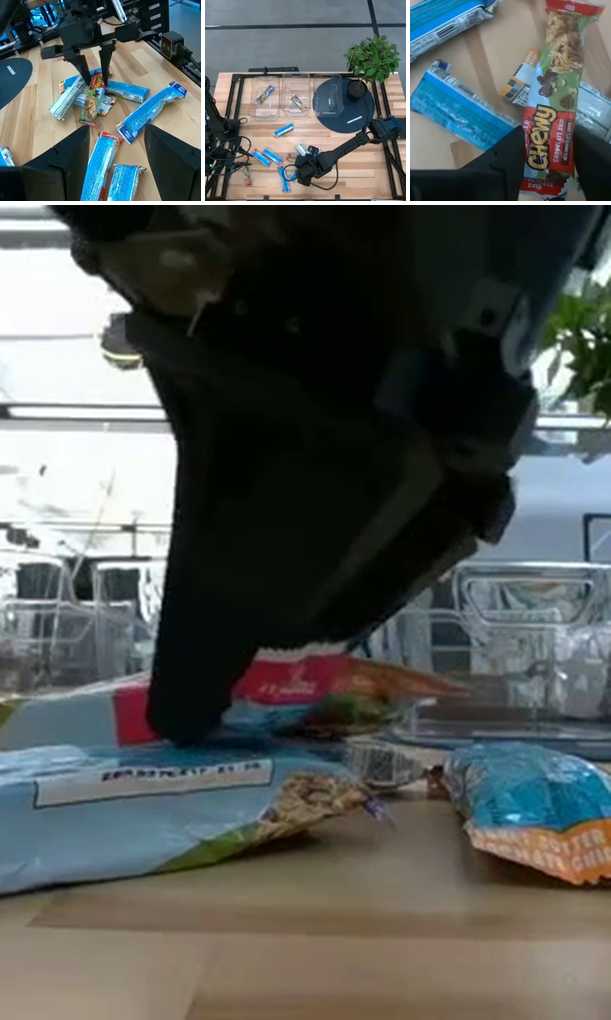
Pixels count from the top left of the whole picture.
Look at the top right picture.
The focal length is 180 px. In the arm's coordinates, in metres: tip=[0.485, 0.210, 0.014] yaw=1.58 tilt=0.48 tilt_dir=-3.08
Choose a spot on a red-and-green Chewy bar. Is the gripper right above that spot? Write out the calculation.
Red-and-green Chewy bar: pixel (553, 100)
Spot straight below the gripper: (548, 132)
Offset right in the image ≈ 0.002 m
Offset up in the image ≈ 0.018 m
Image right, in the arm's axes = (cos(yaw), sin(yaw)) = (cos(1.58), sin(1.58)) = (-0.009, 1.000)
Image up, in the arm's axes = (-sin(yaw), cos(yaw)) = (-1.000, -0.009)
Move = offset right * image right + offset up * image up = 0.002 * (-0.009, 1.000) + 0.018 * (-1.000, -0.009) = (-0.018, 0.002) m
Target = tip + move = (0.485, 0.210) + (-0.018, 0.002) = (0.467, 0.212) m
Length of the move = sqrt((-0.018)^2 + 0.002^2) = 0.018 m
Lined up (within 0.02 m)? 0.018 < 0.02, so yes
